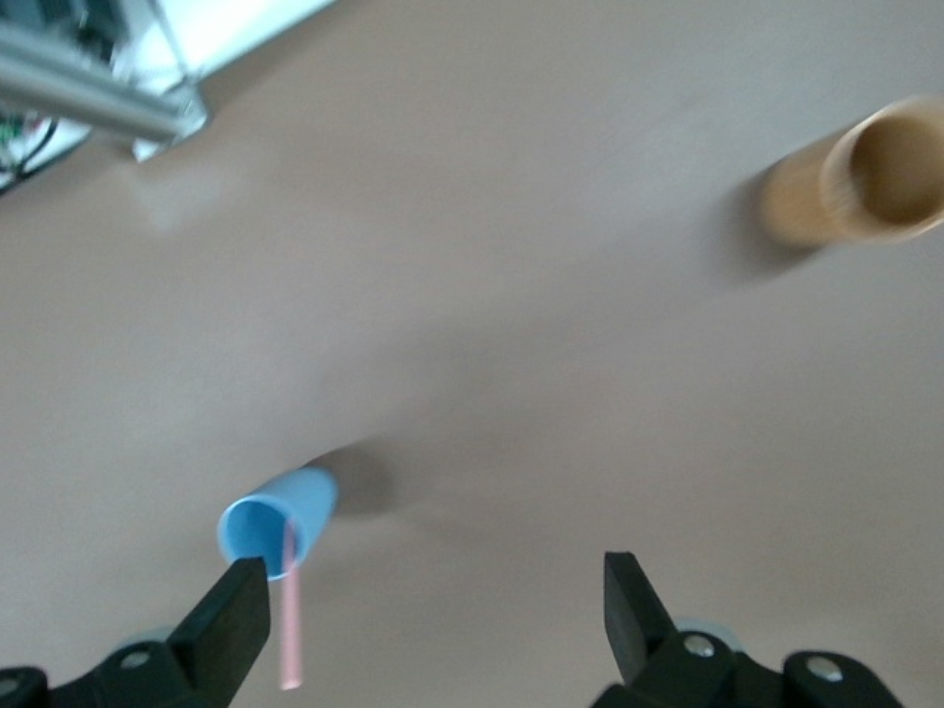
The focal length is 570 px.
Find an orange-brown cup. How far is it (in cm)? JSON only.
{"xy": [863, 186], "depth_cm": 44.1}
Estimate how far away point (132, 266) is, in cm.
58.7
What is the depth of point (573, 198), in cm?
50.4
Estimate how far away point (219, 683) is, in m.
0.120
